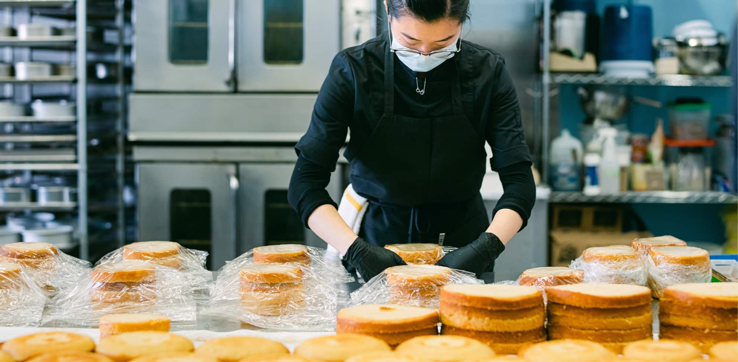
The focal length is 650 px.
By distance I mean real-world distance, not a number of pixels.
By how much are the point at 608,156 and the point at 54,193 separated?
2.53 m

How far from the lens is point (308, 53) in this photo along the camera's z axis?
2934mm

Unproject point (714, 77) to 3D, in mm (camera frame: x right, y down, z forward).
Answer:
(1637, -492, 3068)

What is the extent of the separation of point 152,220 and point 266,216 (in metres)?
0.52

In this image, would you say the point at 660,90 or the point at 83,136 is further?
the point at 660,90

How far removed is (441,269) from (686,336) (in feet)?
1.41

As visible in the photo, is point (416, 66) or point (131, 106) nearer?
point (416, 66)

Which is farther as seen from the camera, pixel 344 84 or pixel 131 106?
pixel 131 106

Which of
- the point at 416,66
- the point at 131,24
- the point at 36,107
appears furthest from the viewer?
the point at 131,24

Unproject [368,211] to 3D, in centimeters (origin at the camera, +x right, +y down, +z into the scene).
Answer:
(0, 9, 191)

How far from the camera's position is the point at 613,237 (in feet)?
9.98

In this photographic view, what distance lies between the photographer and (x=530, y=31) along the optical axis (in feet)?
11.1

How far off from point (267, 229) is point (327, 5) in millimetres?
1056

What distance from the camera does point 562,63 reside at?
3.05 meters

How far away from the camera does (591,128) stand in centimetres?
327

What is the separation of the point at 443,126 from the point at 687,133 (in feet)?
6.57

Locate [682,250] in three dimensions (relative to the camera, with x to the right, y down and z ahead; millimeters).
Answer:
(663, 147, 1371)

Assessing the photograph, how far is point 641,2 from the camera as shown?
3479 millimetres

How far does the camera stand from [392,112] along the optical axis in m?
1.74

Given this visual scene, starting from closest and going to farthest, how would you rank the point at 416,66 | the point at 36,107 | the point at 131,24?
1. the point at 416,66
2. the point at 36,107
3. the point at 131,24

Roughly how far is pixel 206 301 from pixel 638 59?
2522 millimetres

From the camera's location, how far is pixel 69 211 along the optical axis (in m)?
2.88

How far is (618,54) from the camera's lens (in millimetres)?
3078
